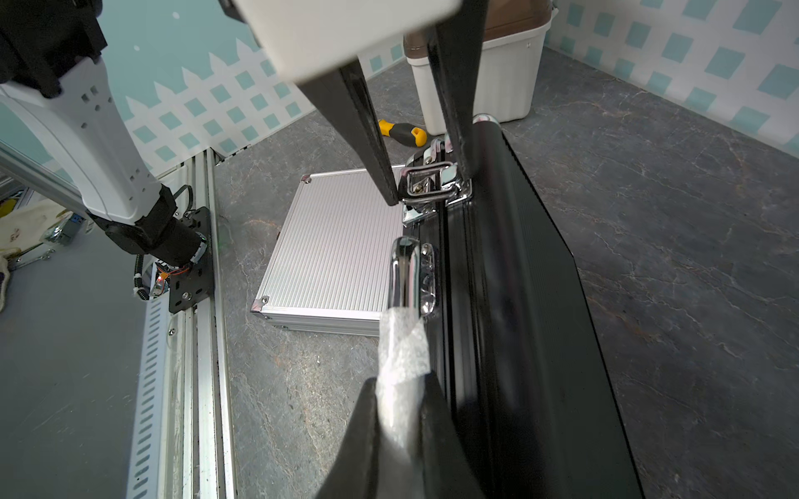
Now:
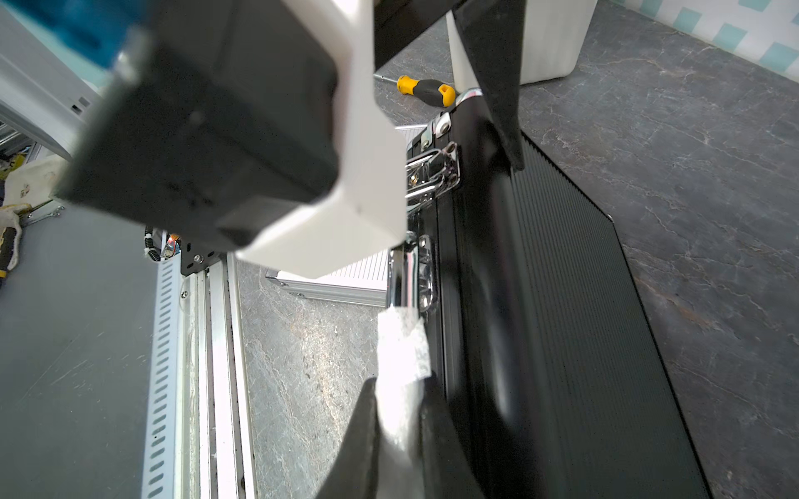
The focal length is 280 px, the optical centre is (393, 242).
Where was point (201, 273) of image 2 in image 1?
[189, 310]
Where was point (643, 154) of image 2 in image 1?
[591, 185]
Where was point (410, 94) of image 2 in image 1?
[386, 135]
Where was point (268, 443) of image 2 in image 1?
[251, 478]
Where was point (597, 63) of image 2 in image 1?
[549, 106]
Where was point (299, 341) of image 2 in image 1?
[283, 373]
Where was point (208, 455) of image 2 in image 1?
[190, 494]
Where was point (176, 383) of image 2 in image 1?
[161, 422]
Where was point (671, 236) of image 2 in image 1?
[617, 258]
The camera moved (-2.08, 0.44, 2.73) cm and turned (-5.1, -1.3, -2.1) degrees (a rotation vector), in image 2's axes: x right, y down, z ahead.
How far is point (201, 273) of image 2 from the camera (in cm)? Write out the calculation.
Same point in image 1: (189, 310)
Lens distortion: small
Without the rotation = (189, 310) rotated by (5.1, 1.3, 2.1) degrees = (200, 276)
Shift in y = 276 - 273 = 3 px, too small to triangulate
Depth by eye: about 41.6 cm
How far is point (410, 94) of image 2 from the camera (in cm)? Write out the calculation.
Same point in image 1: (386, 135)
Lens distortion: small, but non-square pixels can throw off triangulation
Depth by eye: about 46.8 cm
